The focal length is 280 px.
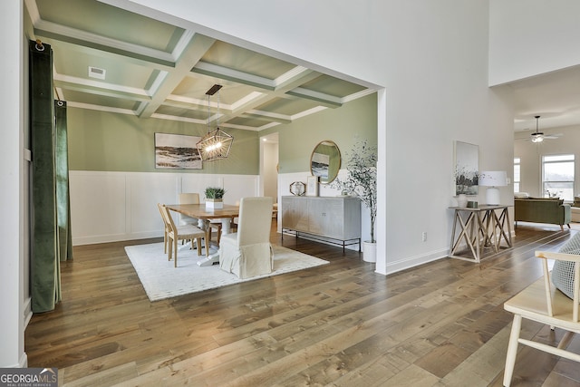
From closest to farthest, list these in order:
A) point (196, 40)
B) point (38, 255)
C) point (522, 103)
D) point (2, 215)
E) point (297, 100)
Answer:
1. point (2, 215)
2. point (38, 255)
3. point (196, 40)
4. point (297, 100)
5. point (522, 103)

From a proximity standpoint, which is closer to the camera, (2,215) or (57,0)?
(2,215)

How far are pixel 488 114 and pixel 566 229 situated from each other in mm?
4320

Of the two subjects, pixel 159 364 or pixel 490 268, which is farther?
pixel 490 268

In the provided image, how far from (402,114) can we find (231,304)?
3077 mm

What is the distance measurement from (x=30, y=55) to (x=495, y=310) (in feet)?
14.8

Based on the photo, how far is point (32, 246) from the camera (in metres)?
2.39

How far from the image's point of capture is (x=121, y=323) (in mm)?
2268

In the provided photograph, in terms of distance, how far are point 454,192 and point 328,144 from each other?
7.69 feet

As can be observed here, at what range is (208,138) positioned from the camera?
15.7 ft

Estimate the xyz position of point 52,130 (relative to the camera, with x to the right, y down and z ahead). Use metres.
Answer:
(-2.05, -0.54, 2.42)

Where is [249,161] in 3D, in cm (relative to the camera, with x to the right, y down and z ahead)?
(-107, -84, 745)

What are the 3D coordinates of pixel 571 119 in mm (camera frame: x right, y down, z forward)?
(8270, -2184, 8266)

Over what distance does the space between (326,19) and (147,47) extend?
80.4 inches

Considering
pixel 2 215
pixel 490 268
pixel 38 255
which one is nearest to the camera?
pixel 2 215

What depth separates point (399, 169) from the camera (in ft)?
11.9

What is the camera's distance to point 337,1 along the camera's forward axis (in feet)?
9.76

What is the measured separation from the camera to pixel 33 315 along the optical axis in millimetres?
2379

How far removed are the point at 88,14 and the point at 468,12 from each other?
5424mm

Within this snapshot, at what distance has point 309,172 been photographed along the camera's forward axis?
598 cm

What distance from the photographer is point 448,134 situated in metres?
4.35

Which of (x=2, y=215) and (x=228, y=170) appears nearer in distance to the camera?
(x=2, y=215)

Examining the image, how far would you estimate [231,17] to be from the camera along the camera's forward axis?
226 centimetres
